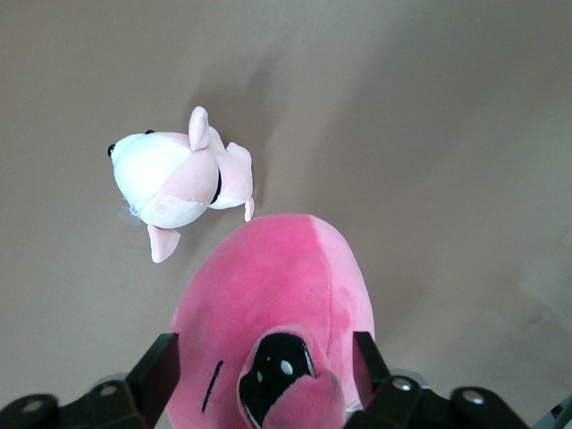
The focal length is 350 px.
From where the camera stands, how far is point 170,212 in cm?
35.4

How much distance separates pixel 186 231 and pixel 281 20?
329 mm

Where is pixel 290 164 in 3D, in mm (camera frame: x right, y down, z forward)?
(4, -74, 502)

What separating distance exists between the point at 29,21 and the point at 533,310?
86.0cm

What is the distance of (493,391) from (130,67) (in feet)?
2.630

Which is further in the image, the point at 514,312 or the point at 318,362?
the point at 514,312

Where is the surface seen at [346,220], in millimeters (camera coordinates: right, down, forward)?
(89, 7, 528)

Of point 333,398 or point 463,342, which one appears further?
point 463,342

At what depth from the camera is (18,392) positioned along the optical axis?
0.643m

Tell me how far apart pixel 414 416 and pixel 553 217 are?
56.5 cm

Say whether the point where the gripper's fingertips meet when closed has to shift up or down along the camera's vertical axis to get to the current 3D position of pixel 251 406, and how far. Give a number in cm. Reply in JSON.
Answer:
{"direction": "down", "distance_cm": 2.3}

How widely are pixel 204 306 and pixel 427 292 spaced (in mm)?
462

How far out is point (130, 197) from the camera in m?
0.350

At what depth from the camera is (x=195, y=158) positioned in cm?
35.5

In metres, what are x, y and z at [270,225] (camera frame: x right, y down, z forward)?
(-0.012, 0.007, 0.241)

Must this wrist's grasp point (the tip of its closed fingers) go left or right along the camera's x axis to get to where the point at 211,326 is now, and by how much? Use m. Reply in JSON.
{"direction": "left", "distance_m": 0.032}

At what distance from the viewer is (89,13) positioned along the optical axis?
444 millimetres

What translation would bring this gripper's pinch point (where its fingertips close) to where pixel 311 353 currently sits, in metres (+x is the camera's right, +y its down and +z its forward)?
(0.021, 0.002, -0.008)

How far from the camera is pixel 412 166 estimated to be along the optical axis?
50.0 cm

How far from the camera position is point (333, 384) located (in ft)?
0.489

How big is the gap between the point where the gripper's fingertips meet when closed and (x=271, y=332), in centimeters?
0.5

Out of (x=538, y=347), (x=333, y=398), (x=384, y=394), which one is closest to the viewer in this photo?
(x=384, y=394)

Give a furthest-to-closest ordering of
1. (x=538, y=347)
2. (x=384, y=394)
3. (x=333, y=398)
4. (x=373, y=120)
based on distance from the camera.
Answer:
(x=538, y=347) → (x=373, y=120) → (x=333, y=398) → (x=384, y=394)

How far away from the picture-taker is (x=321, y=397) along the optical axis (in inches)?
5.65

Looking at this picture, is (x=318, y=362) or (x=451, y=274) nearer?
(x=318, y=362)

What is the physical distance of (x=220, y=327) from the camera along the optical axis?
189 mm

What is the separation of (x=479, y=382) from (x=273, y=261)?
1.991ft
